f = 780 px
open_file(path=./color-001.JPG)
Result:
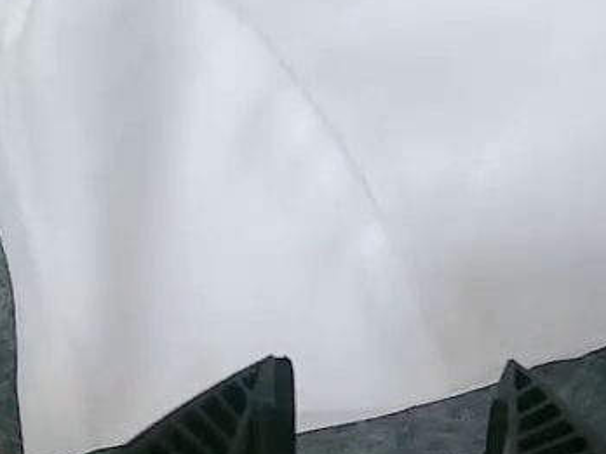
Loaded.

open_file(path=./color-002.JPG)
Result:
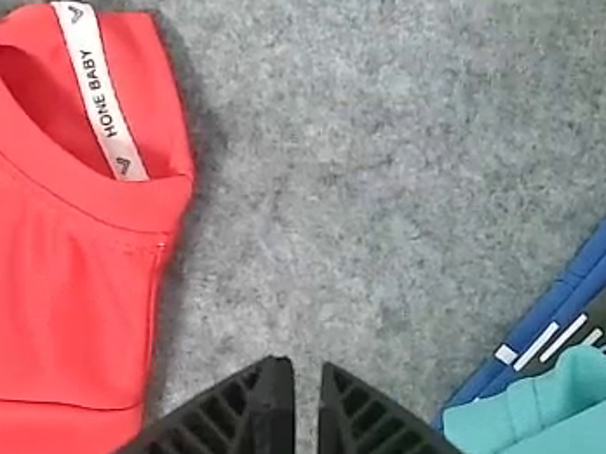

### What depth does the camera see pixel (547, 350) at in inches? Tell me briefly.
Around 9.1 inches.

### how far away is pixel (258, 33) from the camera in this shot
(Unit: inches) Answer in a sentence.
The depth is 9.6 inches.

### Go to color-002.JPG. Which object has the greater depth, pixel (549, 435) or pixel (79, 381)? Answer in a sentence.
Pixel (79, 381) is further.

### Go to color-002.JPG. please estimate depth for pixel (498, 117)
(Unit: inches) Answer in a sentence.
Pixel (498, 117) sits about 9.7 inches away.

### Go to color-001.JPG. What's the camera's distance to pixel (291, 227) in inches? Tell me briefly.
Approximately 7.5 inches.

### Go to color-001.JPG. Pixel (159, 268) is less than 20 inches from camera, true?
Yes

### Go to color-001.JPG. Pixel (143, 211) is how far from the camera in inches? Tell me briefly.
Close to 7.4 inches.

